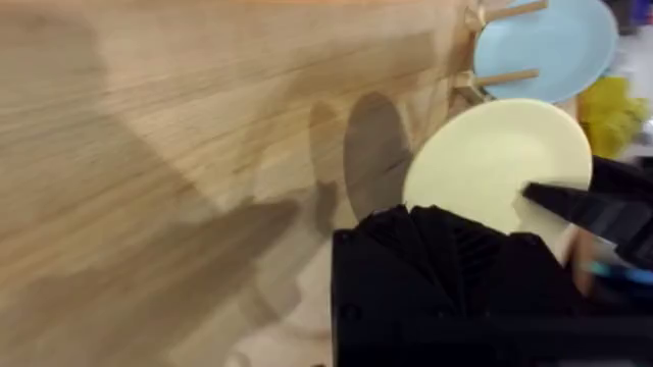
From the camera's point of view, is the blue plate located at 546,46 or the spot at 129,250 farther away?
Looks like the blue plate located at 546,46.
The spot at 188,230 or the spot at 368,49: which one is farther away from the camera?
the spot at 368,49
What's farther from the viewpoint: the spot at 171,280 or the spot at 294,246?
The spot at 294,246 is deeper.
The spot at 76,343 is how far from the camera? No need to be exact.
It's roughly 149 mm from the lens.
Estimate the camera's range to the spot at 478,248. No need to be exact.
Maybe 159 mm.
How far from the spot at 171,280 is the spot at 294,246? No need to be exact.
About 76 mm, straight-line.
